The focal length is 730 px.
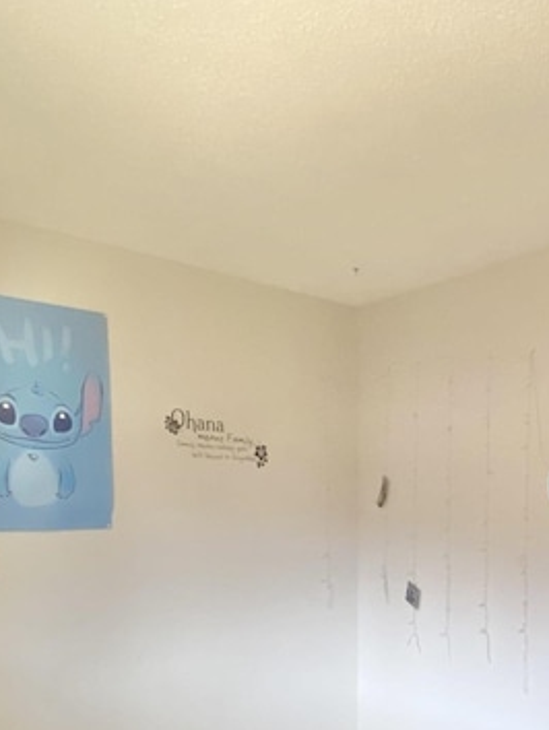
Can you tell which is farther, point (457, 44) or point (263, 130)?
point (263, 130)

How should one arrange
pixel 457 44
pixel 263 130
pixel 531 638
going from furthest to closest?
1. pixel 531 638
2. pixel 263 130
3. pixel 457 44

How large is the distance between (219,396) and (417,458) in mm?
1013

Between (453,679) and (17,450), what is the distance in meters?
2.18

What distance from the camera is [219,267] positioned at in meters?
3.52

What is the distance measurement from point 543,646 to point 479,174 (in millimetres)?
1855

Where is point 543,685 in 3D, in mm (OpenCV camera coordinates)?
(1151, 1362, 2778)

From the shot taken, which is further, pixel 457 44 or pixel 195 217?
pixel 195 217

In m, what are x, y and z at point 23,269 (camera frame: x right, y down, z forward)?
(-0.94, -0.31, 3.05)

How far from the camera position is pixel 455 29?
1826 millimetres

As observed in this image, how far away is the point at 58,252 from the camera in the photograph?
314 centimetres

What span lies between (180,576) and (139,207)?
152cm

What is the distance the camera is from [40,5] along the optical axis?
1.81 metres

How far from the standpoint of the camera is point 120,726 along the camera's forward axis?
290 cm

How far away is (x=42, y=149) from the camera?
2464 mm

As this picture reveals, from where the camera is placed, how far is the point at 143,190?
2.73 meters

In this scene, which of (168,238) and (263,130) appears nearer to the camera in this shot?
(263,130)

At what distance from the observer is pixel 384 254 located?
10.7 ft

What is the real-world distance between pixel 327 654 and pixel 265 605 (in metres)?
0.51

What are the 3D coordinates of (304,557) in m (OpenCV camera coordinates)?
(0.16, 1.01, 3.61)

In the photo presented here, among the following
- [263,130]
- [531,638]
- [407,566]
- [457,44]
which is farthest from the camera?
[407,566]

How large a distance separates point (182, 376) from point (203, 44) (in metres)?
1.67

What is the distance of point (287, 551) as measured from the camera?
356 cm
